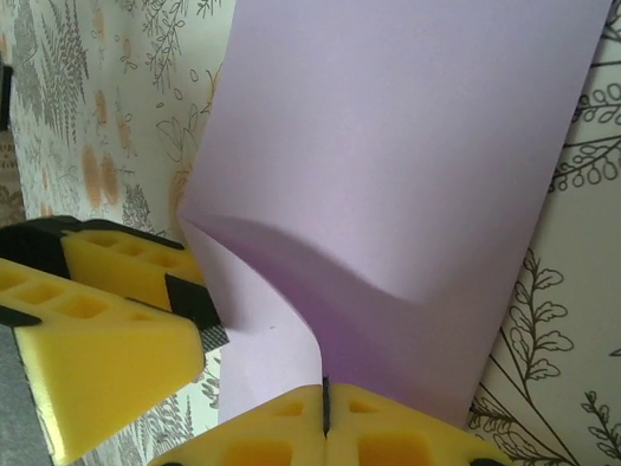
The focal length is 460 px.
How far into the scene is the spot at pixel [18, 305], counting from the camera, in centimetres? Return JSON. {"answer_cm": 10.8}
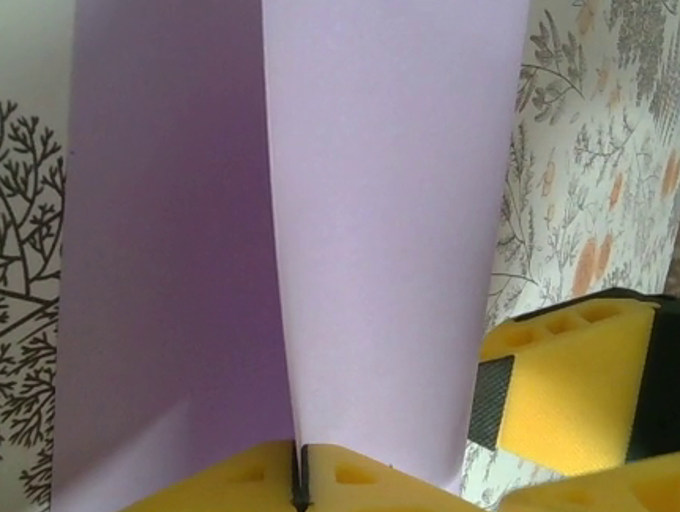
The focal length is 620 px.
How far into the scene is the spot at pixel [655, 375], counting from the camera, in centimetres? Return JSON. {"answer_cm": 17.9}
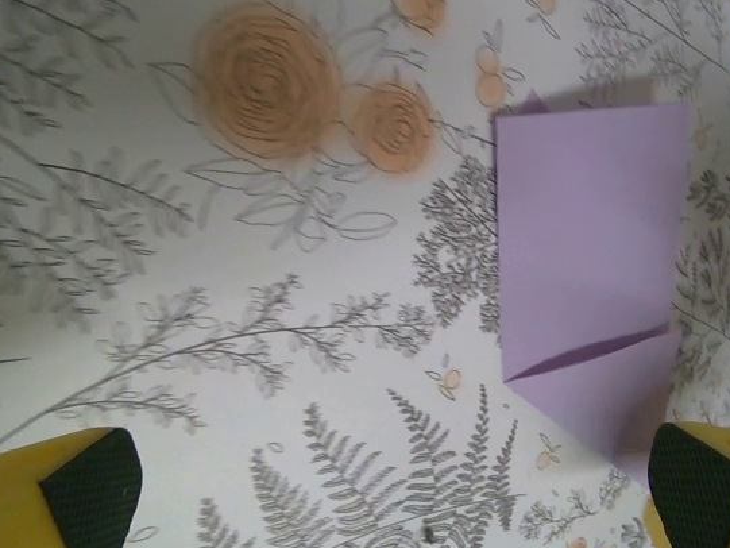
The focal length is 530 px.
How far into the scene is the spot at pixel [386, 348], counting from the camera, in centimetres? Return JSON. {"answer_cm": 17.1}
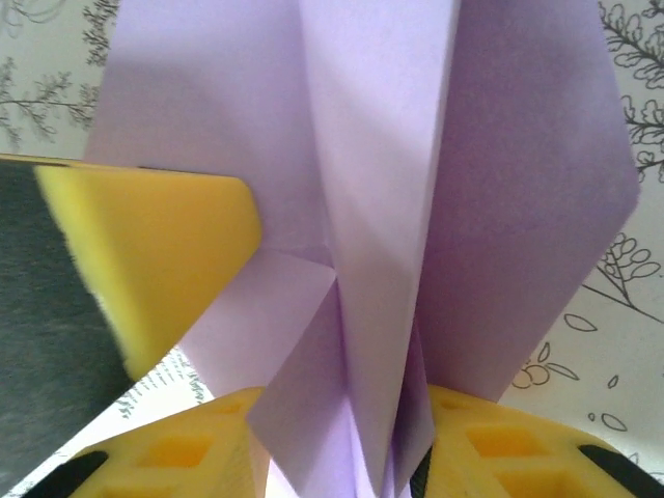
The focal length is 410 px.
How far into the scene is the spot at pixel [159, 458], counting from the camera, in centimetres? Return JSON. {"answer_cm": 6.7}
